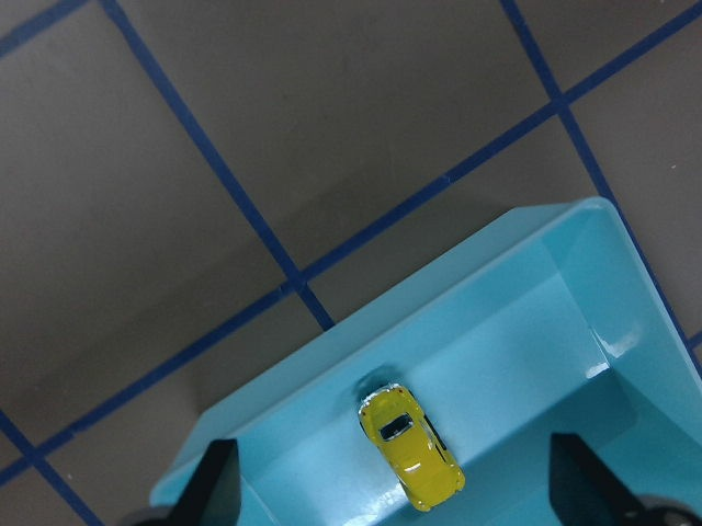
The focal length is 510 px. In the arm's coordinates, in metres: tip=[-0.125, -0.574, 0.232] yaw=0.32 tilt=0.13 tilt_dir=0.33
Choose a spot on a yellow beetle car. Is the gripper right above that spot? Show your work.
Yellow beetle car: pixel (396, 424)
Going straight down, the gripper lands at: (328, 305)
Error right in the picture ≈ 0.046 m
Error up in the picture ≈ -0.088 m
Picture right, in the arm's axes = (cos(yaw), sin(yaw)) = (cos(0.32), sin(0.32)) = (0.949, 0.315)
Picture up, in the arm's axes = (-sin(yaw), cos(yaw)) = (-0.315, 0.949)
Move = error right · picture right + error up · picture up = 0.046 · (0.949, 0.315) + (-0.088) · (-0.315, 0.949) = (0.071, -0.069) m
Target = tip + move = (-0.125, -0.574) + (0.071, -0.069) = (-0.054, -0.643) m
Length of the move = √(0.071² + (-0.069)²) = 0.099 m
Lined up (within 0.02 m)? 0.099 ≥ 0.02, so no
